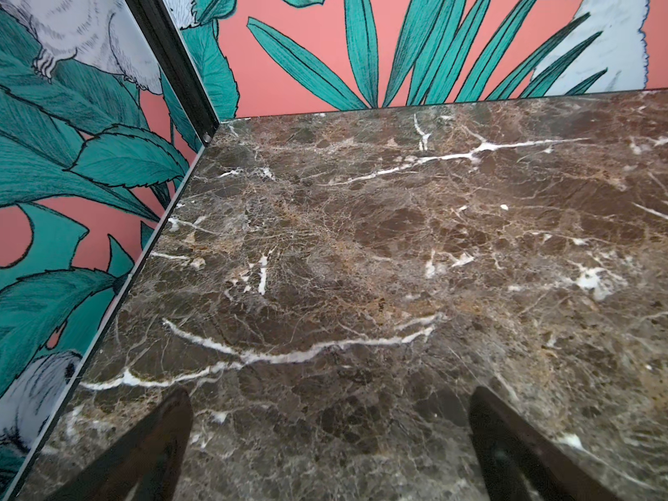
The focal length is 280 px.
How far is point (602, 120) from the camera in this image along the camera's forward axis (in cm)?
31.5

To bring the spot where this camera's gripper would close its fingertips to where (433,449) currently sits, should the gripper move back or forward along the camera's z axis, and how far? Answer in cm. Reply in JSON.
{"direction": "forward", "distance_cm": 8.0}

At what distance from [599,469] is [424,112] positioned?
1.165ft

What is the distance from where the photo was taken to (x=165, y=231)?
1.013 feet

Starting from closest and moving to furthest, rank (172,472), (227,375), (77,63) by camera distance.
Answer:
(172,472) < (227,375) < (77,63)

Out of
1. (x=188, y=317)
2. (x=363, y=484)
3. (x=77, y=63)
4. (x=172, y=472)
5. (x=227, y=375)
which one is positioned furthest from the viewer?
(x=77, y=63)

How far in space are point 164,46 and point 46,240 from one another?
270 millimetres

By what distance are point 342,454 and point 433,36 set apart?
0.415 meters

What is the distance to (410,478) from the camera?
16.9 cm

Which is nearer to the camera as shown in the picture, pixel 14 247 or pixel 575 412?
pixel 575 412

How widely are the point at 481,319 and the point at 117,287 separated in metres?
0.366

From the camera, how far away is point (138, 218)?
33.8cm

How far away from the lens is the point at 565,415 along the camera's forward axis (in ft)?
0.576

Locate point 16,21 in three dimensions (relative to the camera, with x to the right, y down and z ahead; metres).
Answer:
(-0.266, -0.179, 0.228)

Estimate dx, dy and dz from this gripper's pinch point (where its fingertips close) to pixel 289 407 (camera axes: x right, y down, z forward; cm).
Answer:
(-3.0, 5.3, 10.3)

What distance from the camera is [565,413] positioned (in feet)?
0.577

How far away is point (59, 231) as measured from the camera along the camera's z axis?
0.257 metres

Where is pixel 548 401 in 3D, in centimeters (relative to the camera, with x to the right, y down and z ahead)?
(13.5, 8.9, 18.0)

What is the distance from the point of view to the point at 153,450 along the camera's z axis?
75 mm

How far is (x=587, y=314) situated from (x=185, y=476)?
0.295 meters

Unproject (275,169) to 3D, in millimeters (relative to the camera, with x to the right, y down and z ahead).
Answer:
(-72, -94, 345)

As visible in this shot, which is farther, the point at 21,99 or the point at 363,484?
the point at 21,99

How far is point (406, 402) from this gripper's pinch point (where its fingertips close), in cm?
11.7

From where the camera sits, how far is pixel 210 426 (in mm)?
197

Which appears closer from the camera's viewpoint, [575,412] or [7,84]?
[575,412]

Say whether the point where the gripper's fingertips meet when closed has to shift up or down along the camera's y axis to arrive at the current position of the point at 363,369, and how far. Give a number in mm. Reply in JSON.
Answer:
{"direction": "down", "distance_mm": 31}

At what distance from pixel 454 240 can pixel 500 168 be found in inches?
4.18
